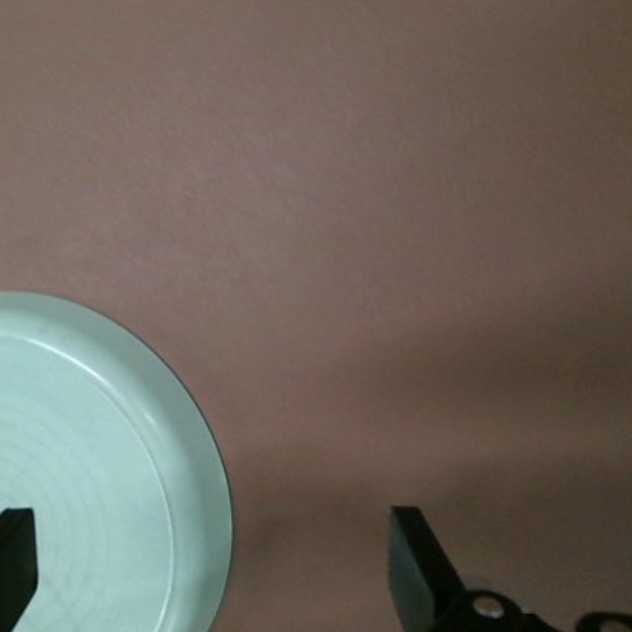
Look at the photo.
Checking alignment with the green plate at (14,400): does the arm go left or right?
left
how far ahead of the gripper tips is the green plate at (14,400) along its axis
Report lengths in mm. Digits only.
62
